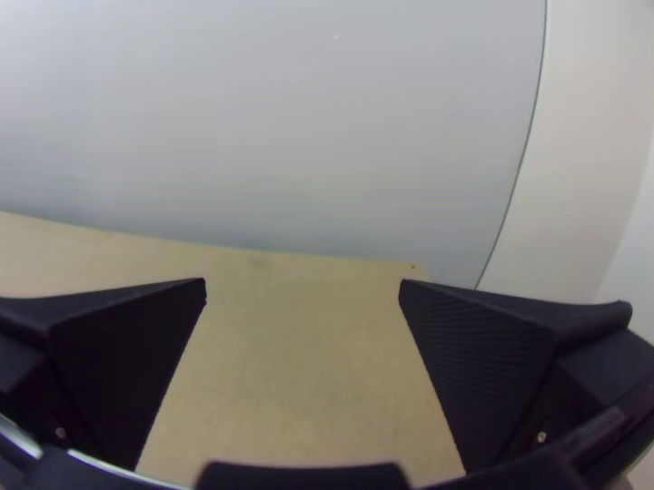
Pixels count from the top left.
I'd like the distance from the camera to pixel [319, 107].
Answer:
19.6 in
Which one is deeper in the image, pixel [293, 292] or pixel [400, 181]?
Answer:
pixel [400, 181]
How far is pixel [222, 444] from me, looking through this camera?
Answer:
9.4 in
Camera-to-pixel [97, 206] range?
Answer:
19.4 in
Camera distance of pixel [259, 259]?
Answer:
21.0 in
